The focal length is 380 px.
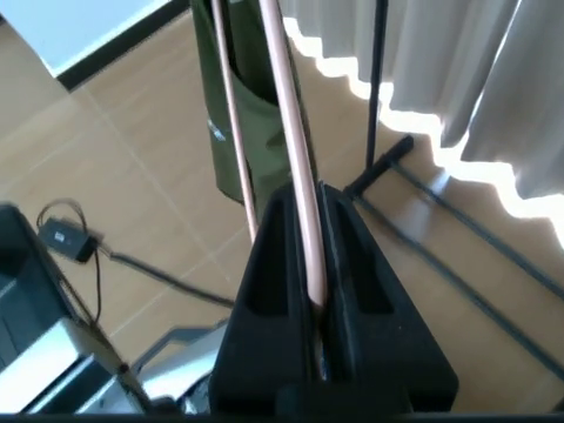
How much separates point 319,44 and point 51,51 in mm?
1191

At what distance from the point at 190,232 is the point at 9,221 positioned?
0.771m

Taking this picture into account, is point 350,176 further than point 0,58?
No

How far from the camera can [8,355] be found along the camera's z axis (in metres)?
0.385

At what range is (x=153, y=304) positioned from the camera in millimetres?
1165

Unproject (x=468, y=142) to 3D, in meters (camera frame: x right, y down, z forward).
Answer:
(0.554, -0.204, 1.125)

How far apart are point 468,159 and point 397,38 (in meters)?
0.412

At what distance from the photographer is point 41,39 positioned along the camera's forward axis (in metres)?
1.595

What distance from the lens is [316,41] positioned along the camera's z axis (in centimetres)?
136.1

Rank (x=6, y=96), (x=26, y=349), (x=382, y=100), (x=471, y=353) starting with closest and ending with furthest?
(x=26, y=349) < (x=471, y=353) < (x=382, y=100) < (x=6, y=96)

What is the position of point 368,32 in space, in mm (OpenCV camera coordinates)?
(250, -518, 1092)

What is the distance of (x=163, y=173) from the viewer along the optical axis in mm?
1347

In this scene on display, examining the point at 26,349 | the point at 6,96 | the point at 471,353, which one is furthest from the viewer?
the point at 6,96

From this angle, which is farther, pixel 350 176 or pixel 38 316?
pixel 350 176

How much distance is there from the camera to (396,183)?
1.163 metres

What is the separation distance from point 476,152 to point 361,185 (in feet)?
1.146

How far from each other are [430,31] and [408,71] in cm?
17.4

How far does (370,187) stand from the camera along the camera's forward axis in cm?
117.6

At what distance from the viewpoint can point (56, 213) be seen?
139.4cm

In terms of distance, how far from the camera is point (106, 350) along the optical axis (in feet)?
1.301

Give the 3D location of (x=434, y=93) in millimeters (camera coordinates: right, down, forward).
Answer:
(438, -340, 1088)

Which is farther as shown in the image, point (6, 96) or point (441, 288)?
point (6, 96)

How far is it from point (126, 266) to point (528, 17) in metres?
1.248
